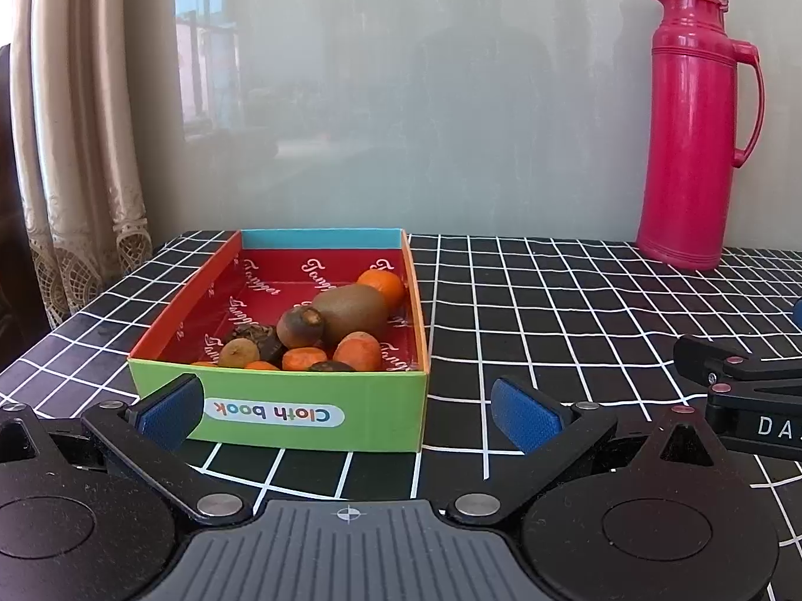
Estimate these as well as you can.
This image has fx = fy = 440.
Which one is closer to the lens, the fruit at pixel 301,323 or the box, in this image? fruit
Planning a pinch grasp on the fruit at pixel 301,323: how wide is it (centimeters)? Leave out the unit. 3.3
